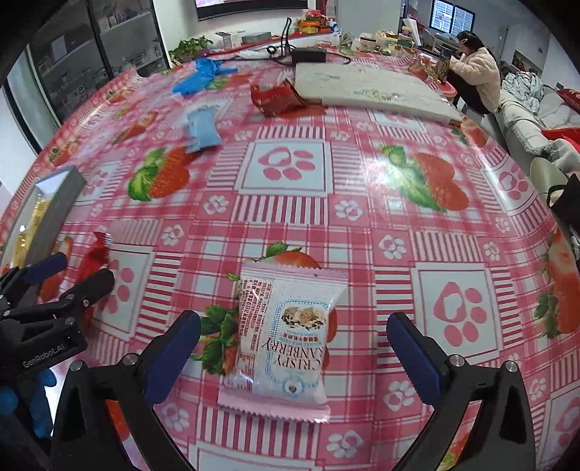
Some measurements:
[request] Which is the more distant of the surface at (436, 345) and the surface at (336, 73)?
[reply] The surface at (336, 73)
[request] For the log: distance between the surface at (336, 73) and the surface at (436, 345)?
[reply] Around 15.0 in
[request] does the surface at (210, 354) sit further than 8 in away from the lens
Answer yes or no.
[reply] No
